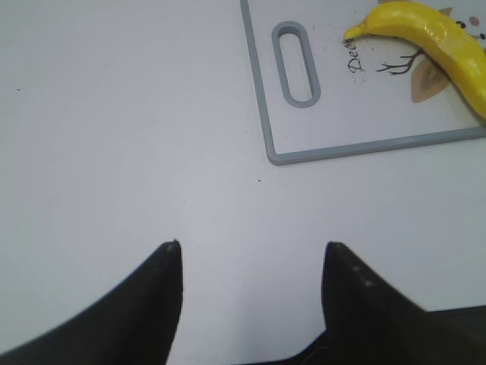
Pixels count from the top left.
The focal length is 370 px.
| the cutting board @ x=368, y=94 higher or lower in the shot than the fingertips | higher |
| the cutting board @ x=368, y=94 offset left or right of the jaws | right: 126 millimetres |
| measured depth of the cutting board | 395 millimetres |
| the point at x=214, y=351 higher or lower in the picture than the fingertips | lower |
